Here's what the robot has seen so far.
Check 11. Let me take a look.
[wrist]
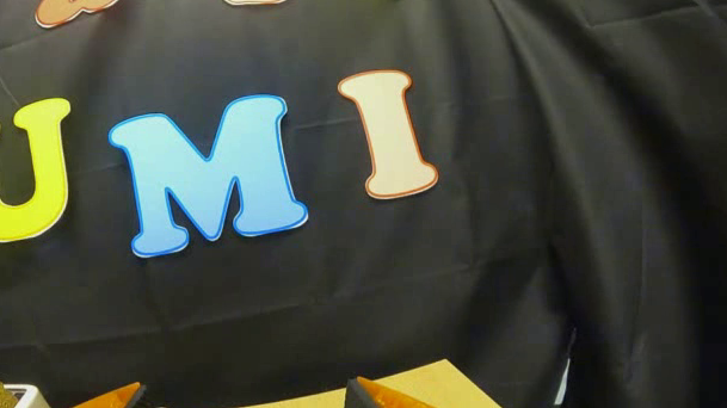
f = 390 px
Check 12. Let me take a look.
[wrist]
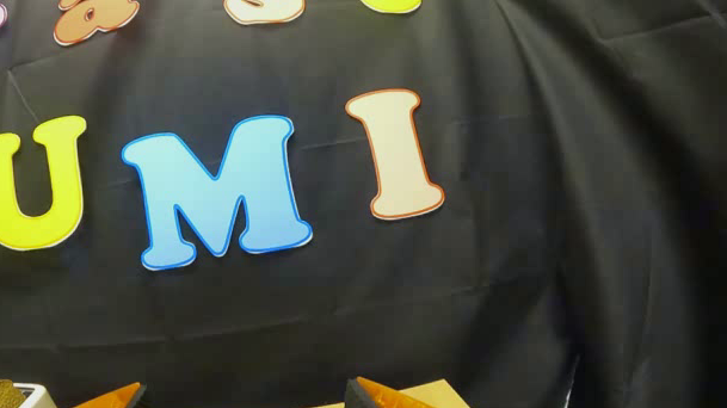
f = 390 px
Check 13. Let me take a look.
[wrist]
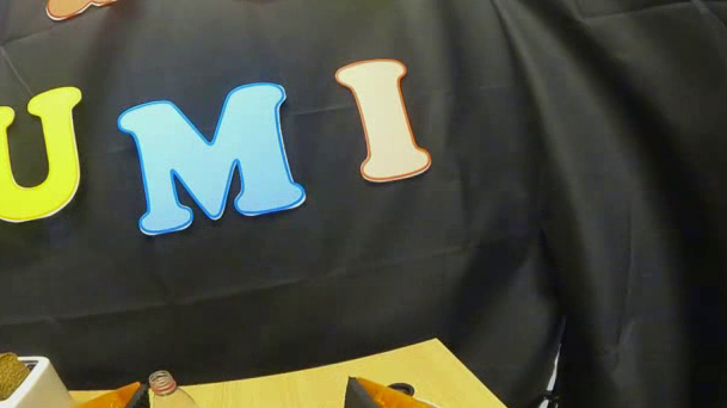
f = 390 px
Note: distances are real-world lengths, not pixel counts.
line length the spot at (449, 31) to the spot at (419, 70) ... 16.8 cm
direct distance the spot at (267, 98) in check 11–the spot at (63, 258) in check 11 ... 54.0 cm
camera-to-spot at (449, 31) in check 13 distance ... 87.0 cm
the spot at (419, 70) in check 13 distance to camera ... 85.5 cm
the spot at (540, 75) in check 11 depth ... 82.7 cm
